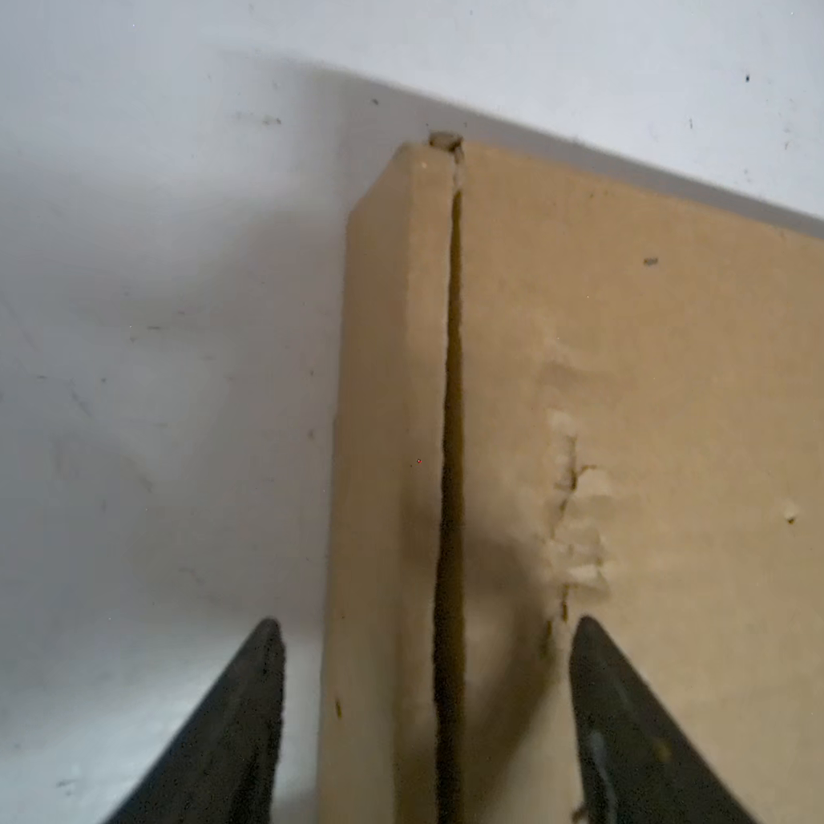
### How much approach distance remains between the fingertips and the plain brown cardboard box located at [729, 417]?
A. 0.046 m
B. 0.101 m
C. 0.021 m
D. 0.223 m
A

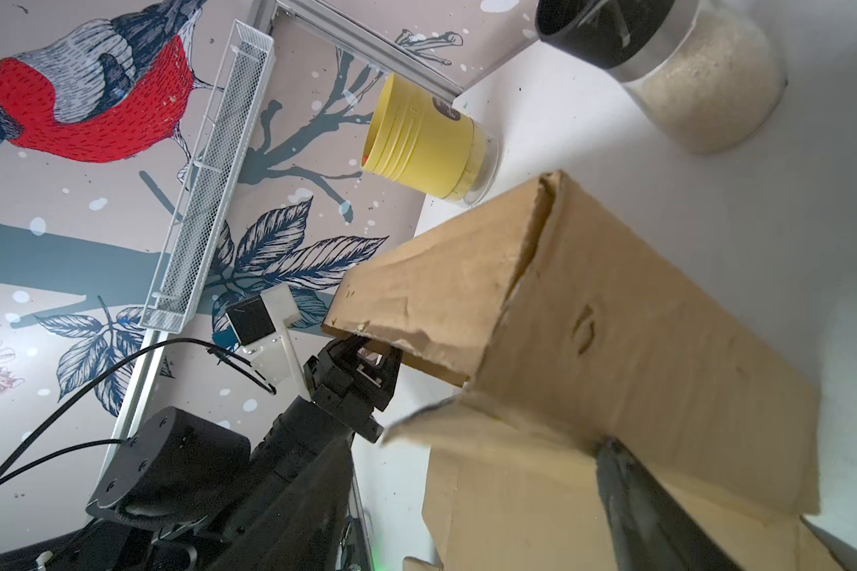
### How much approach distance remains between the fingertips and the lid located at [605, 0]?
A. 0.259 m
B. 0.104 m
C. 0.409 m
D. 0.164 m
B

